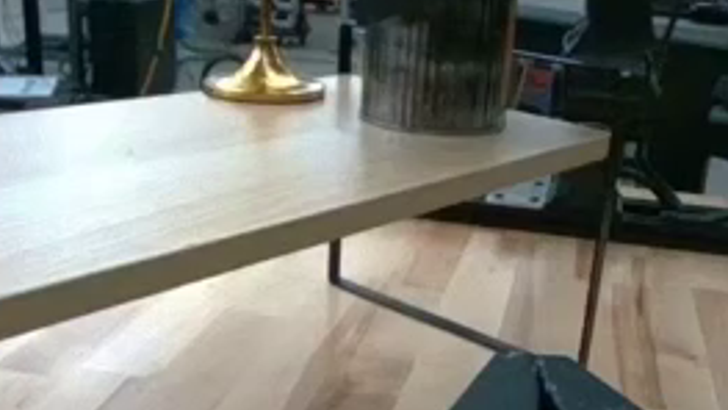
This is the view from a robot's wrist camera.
Out of the spot at 256,397 and the spot at 156,236, the one further from the camera is the spot at 256,397.
The additional distance from the camera to the spot at 117,54, beyond the squat round candle stick holder at 433,62, is 234cm.
Of the spot at 646,245 and the spot at 430,37, the shallower in depth is the spot at 430,37.
The segment joining the squat round candle stick holder at 433,62 and the spot at 156,236 has a length of 19cm.
The distance from the spot at 571,198 to the spot at 117,54 is 233cm.
Between the spot at 139,408 and the spot at 571,198, the one lying at greater depth is the spot at 571,198.
